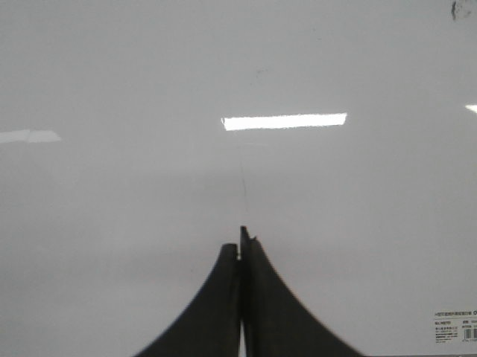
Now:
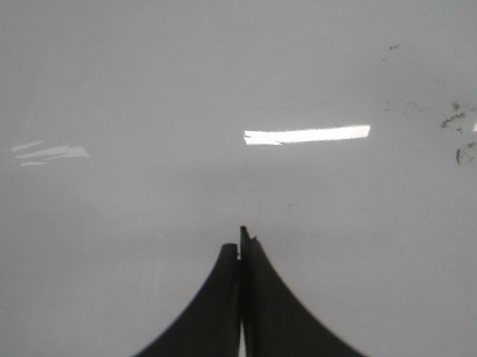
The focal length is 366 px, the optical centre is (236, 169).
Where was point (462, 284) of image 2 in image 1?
[456, 160]
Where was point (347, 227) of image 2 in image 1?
[326, 97]
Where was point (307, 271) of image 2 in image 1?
[279, 149]
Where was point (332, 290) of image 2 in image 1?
[308, 171]
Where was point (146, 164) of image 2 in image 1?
[87, 22]
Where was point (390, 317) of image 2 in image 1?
[373, 201]
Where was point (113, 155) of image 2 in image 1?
[47, 12]
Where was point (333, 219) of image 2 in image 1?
[310, 87]
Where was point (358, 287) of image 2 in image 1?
[338, 167]
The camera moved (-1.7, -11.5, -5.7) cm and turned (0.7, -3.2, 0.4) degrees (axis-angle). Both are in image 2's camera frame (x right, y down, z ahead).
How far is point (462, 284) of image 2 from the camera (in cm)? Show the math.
Match in image 1: (456, 160)
Lens distortion: small
With the camera's turn undone = (456, 160) rotated by (-0.7, 3.2, -0.4) degrees = (485, 163)
Disparity in y = 163 − 284 = -121 px
Pixels from centre = 163 − 169 = -6 px
Depth = (focal length × move down − pixels from centre × move ahead) ÷ disparity = (366 × (-11.5) − (-6) × (-5.7)) ÷ (-121) = (-4209 − 34.2) ÷ (-121) = -4243.2 ÷ (-121) = 35.1 cm
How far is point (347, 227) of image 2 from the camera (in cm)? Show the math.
Match in image 1: (326, 97)
Lens distortion: small
With the camera's turn undone = (326, 97) rotated by (-0.7, 3.2, -0.4) degrees = (347, 100)
Disparity in y = 100 − 227 = -127 px
Pixels from centre = 100 − 169 = -69 px
Depth = (focal length × move down − pixels from centre × move ahead) ÷ disparity = (366 × (-11.5) − (-69) × (-5.7)) ÷ (-127) = (-4209 − 393.3) ÷ (-127) = -4602.3 ÷ (-127) = 36.2 cm
